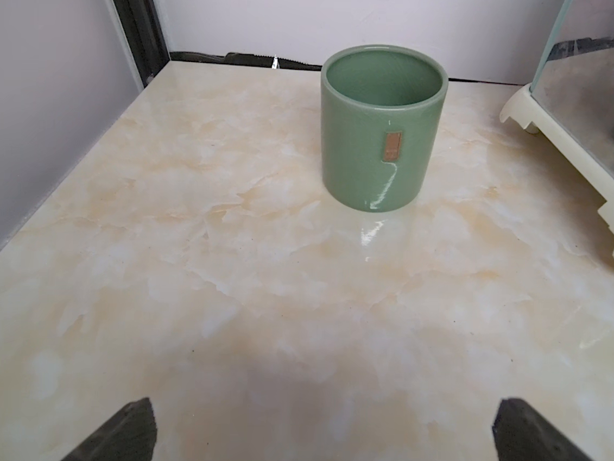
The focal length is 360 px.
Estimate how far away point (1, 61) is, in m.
0.282
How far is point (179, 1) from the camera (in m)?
0.421
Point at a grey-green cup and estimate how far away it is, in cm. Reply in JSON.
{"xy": [383, 85], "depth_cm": 26.3}
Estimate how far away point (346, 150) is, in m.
0.233
